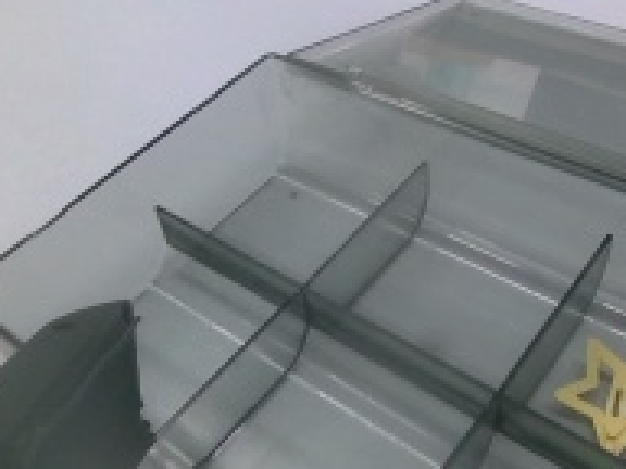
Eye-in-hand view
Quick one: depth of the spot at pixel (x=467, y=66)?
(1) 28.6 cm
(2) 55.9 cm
(1)
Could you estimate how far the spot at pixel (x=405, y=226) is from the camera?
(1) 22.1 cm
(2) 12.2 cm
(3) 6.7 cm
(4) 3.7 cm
(1)
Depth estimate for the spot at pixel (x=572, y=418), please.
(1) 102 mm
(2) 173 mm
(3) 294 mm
(2)
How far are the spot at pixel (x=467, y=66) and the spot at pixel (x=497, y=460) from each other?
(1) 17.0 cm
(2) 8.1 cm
(1)
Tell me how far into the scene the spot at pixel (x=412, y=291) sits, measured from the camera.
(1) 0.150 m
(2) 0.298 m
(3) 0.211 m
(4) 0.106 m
(3)
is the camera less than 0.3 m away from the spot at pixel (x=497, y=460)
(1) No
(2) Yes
(2)
